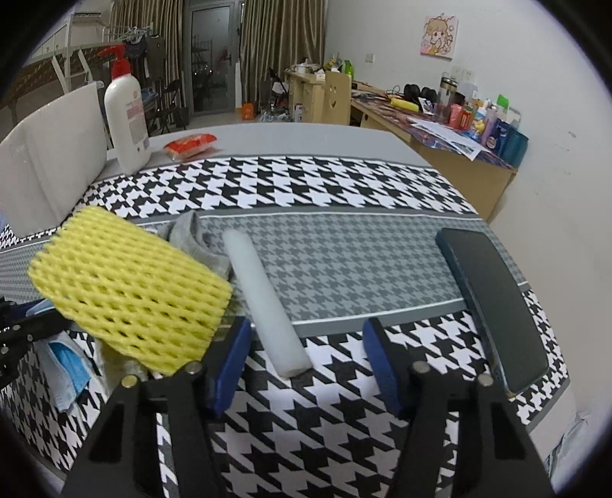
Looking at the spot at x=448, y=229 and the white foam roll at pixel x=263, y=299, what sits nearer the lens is the white foam roll at pixel x=263, y=299.
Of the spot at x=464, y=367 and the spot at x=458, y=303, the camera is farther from the spot at x=458, y=303.
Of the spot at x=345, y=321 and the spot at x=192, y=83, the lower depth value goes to the spot at x=345, y=321.
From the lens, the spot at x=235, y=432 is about 9 centimetres away.
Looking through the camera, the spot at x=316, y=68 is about 205 centimetres away.
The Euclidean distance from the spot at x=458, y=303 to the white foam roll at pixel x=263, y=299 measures 15 centimetres.
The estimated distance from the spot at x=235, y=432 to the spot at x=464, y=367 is 15 centimetres.
